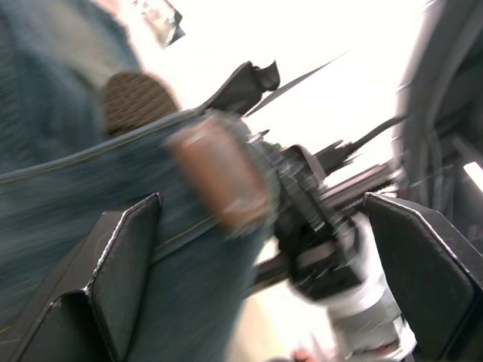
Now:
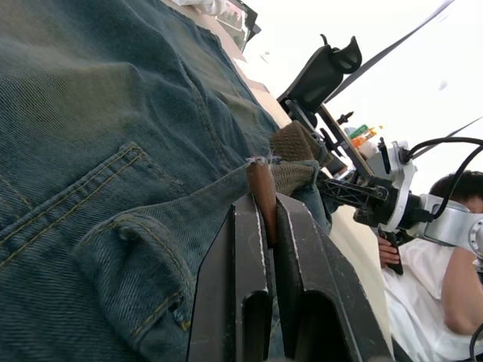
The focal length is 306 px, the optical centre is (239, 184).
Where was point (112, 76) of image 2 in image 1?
out of view
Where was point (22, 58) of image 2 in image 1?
out of view
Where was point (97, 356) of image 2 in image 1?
on the gripper
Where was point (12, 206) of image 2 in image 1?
out of view
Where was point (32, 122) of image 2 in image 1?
out of view
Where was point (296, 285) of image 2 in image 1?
on the gripper
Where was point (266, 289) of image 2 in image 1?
on the gripper
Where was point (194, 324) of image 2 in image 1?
on the gripper
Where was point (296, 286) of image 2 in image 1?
on the gripper
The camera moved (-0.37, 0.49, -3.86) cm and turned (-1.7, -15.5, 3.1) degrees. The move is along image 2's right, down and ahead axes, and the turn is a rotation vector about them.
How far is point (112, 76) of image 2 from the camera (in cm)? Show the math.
Match in image 1: out of view, so can't triangulate
Depth ≈ 21.0 cm
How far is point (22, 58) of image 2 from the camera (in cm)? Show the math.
Match in image 1: out of view, so can't triangulate
Depth ≈ 15.8 cm
